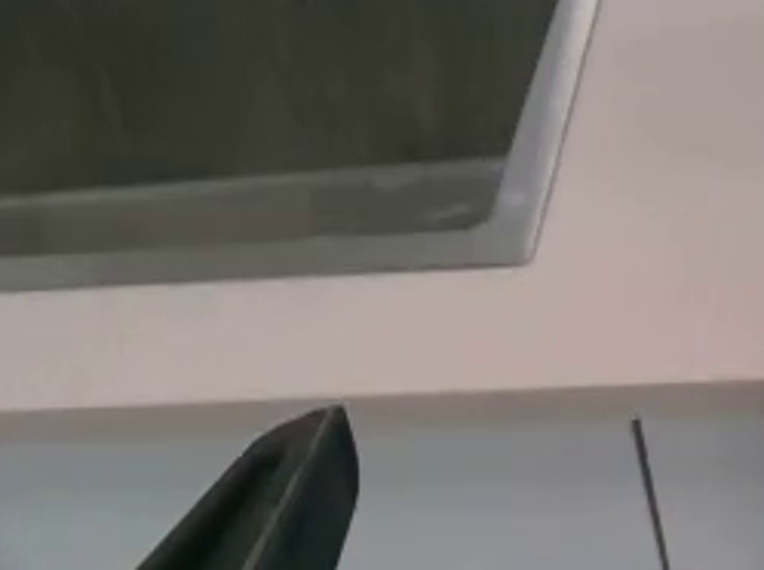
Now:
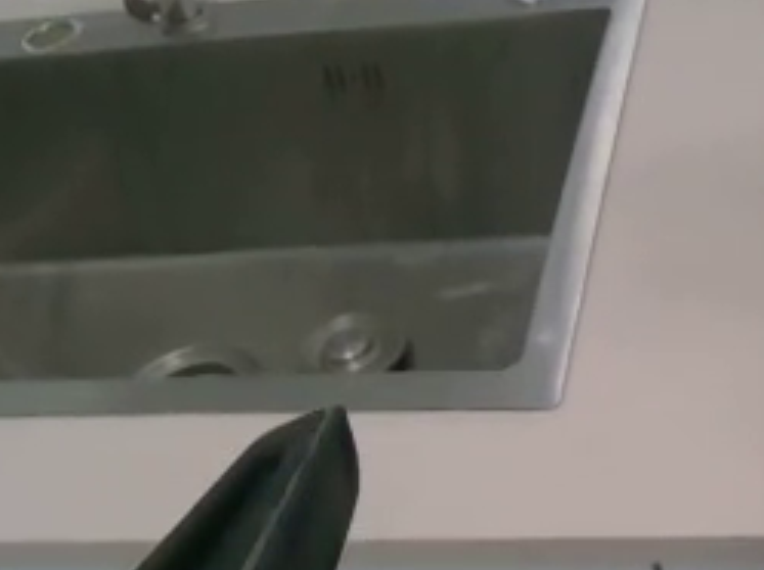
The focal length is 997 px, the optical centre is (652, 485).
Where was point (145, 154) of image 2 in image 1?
[109, 74]
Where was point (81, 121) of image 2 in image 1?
[41, 38]
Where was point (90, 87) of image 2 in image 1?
[49, 0]
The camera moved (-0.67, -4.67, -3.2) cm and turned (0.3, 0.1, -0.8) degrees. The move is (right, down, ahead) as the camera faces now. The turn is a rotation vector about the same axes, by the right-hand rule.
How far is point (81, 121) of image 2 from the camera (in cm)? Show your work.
Same point in image 1: (41, 38)
Lens distortion: too large to triangulate
Depth ≈ 69.3 cm
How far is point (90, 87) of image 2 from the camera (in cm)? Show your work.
Same point in image 1: (49, 0)
Lens distortion: too large to triangulate
Depth ≈ 67.2 cm
